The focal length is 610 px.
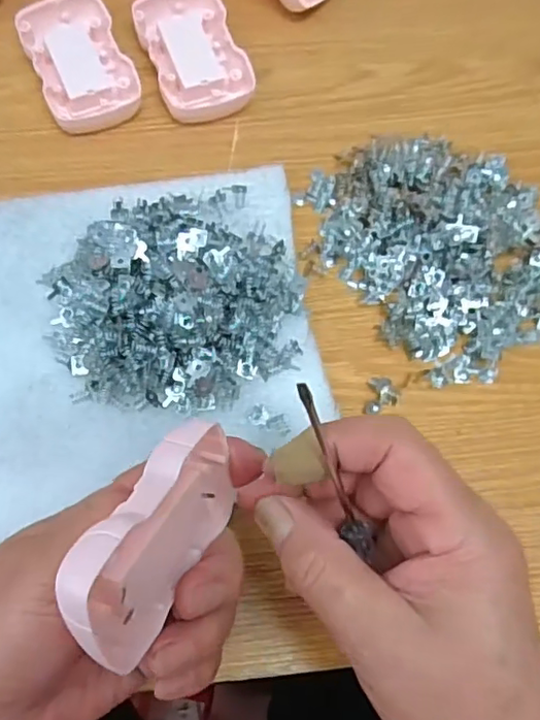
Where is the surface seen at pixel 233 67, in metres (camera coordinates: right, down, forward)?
(-0.024, -0.173, 0.385)

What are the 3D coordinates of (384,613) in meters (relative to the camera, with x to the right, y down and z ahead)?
(0.036, 0.080, 0.187)

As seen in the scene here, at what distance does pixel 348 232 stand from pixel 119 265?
0.131 m

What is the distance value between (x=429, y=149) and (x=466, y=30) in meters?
0.108

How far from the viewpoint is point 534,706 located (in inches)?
7.21

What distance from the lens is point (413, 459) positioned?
19.6cm

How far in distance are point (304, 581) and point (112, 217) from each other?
0.225 metres

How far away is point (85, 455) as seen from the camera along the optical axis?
28.8 cm

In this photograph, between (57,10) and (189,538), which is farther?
(57,10)

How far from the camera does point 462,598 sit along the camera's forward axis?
0.606 feet

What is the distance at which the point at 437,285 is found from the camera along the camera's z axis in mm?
339

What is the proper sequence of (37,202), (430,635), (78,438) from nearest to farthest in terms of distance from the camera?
(430,635)
(78,438)
(37,202)

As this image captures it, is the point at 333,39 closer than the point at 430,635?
No

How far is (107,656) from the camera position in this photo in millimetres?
180

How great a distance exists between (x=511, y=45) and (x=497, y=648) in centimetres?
39.2

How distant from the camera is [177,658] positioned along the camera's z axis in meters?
0.204

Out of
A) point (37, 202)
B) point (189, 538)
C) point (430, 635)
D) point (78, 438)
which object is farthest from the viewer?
point (37, 202)

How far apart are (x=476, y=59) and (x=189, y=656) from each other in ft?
1.310

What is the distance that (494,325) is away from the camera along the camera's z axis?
0.344 meters

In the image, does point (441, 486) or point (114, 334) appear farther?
point (114, 334)

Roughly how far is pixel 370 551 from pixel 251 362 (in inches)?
4.70

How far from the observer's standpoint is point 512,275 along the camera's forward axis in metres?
0.354

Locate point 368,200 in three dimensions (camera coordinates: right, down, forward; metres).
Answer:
(0.054, -0.088, 0.361)
